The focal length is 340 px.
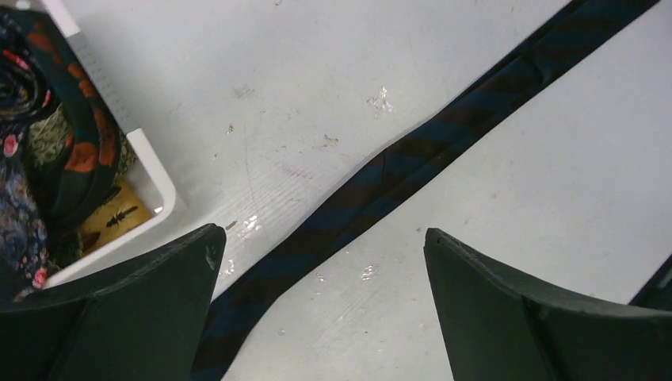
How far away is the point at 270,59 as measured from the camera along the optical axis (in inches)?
13.54

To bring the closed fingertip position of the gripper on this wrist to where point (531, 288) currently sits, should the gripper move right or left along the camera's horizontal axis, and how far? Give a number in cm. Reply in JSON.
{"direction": "right", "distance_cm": 5.2}

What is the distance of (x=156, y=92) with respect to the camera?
0.324 m

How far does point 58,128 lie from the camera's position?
0.718 feet

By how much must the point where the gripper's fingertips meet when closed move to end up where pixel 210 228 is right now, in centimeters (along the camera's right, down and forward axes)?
(-4.4, -0.3, -1.2)

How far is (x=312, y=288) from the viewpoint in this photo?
0.330 metres

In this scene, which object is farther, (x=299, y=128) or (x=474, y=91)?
(x=474, y=91)

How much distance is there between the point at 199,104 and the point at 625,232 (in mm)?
487

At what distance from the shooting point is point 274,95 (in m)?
0.341

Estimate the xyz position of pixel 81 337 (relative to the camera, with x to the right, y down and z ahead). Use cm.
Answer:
(-5.0, 2.8, 6.7)

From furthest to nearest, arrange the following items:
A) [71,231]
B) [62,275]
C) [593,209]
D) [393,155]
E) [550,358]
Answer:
[593,209], [393,155], [71,231], [62,275], [550,358]

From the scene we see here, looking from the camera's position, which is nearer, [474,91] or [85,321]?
[85,321]

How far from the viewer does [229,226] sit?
0.323 metres

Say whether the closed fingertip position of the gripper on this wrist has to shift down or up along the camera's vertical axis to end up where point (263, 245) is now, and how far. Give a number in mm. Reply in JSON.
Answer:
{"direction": "down", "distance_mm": 31}

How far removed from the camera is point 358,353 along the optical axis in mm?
331

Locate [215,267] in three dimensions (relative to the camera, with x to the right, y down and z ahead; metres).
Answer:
(-0.049, 0.030, 0.141)

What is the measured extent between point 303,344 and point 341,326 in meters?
0.040

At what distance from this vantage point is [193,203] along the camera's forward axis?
1.048 feet

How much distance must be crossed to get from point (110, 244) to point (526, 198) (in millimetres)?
391

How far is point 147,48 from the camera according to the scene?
32.6cm

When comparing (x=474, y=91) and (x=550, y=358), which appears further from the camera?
(x=474, y=91)

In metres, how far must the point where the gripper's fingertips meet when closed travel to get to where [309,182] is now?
0.192

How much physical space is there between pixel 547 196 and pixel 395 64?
222mm

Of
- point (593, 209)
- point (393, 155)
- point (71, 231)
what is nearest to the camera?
point (71, 231)

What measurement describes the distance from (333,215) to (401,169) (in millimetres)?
85

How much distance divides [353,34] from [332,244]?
219 mm

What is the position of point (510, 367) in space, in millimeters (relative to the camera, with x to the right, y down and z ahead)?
(39, 38, 75)
